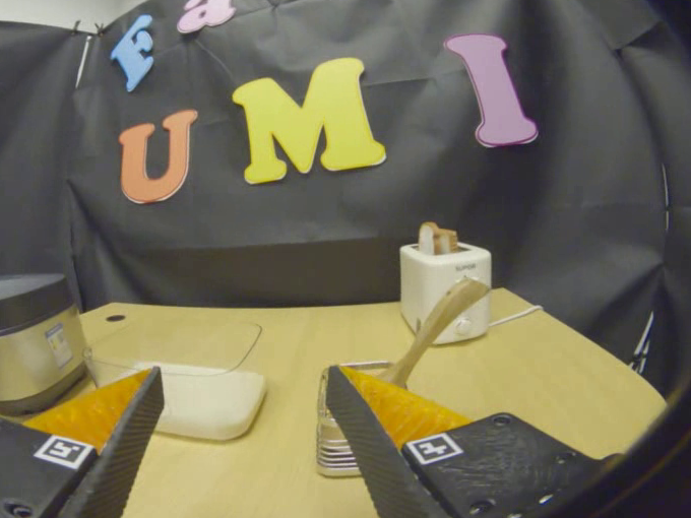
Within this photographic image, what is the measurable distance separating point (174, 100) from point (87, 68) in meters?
0.636

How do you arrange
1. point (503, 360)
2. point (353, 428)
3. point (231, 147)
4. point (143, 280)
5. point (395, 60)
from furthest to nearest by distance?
point (143, 280) → point (231, 147) → point (395, 60) → point (503, 360) → point (353, 428)

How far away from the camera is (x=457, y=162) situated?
649mm

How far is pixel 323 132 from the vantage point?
28.10 inches

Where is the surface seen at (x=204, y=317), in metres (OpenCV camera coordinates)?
(-0.337, 0.166, 0.756)

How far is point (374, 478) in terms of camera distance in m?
0.085

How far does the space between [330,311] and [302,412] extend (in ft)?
1.368

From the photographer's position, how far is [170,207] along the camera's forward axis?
0.824m

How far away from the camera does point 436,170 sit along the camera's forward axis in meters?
0.662

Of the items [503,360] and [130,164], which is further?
[130,164]

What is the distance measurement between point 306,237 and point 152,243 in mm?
464

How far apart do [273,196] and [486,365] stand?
60.7 cm

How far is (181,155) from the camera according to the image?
2.651ft

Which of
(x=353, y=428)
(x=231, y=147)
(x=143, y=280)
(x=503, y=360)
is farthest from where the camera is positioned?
(x=143, y=280)

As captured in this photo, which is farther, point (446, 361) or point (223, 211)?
point (223, 211)

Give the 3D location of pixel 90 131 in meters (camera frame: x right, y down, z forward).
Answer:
(-0.883, -0.547, 0.868)

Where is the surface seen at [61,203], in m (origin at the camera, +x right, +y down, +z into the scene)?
(-1.002, -0.235, 0.866)

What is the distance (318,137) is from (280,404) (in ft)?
2.035

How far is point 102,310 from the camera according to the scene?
0.807 m

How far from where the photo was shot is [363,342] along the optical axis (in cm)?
56.9

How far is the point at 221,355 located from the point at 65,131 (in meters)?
1.168

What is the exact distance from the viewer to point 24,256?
2.439 ft
